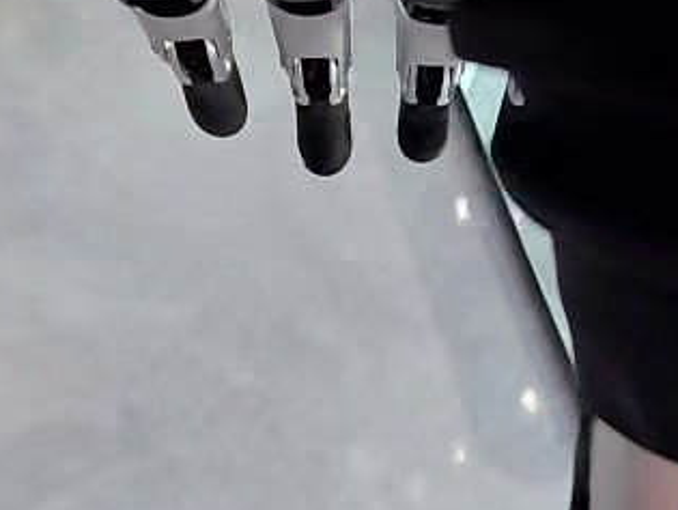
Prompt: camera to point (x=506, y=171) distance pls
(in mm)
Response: 68 mm

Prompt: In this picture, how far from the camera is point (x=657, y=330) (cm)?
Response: 6.3 cm

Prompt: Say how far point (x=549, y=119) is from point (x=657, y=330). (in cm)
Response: 2.4 cm

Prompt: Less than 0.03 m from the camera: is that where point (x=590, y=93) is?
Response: No

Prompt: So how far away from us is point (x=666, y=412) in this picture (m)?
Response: 0.066 m

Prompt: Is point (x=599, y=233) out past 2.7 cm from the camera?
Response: Yes

